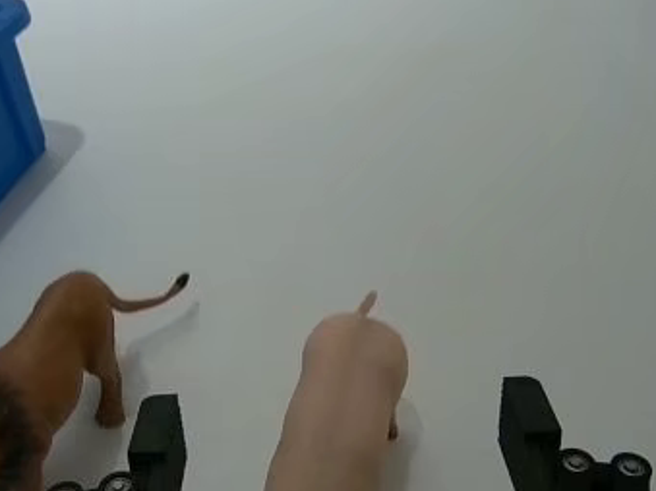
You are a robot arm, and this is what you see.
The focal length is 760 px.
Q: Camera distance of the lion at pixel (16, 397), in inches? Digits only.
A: 7.4
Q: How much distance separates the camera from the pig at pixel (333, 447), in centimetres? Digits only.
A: 19.5
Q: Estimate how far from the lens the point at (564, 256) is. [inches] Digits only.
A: 11.8
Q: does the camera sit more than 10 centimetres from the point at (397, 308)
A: Yes
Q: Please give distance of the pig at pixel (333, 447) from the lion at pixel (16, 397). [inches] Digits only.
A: 3.2
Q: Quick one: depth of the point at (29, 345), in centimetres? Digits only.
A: 20.7
